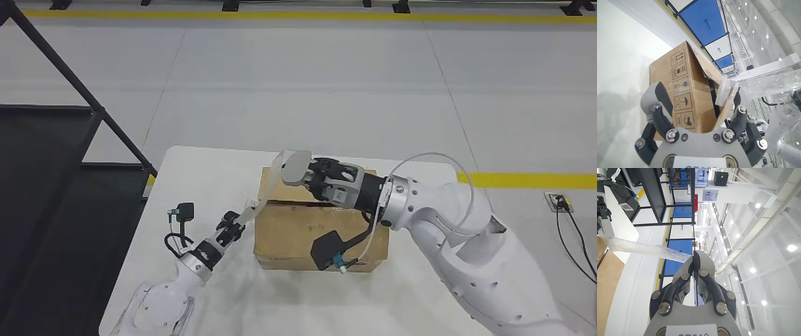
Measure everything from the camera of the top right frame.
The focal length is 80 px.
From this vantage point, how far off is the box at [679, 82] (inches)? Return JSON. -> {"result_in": 7.0}
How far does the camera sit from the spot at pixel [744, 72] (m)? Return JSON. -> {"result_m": 7.083}
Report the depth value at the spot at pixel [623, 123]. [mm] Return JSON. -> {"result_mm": 162}
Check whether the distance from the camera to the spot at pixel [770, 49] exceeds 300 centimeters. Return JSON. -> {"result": true}
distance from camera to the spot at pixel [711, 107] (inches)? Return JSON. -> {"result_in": 7.8}
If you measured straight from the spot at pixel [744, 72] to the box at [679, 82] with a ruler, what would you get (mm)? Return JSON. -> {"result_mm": 8122}
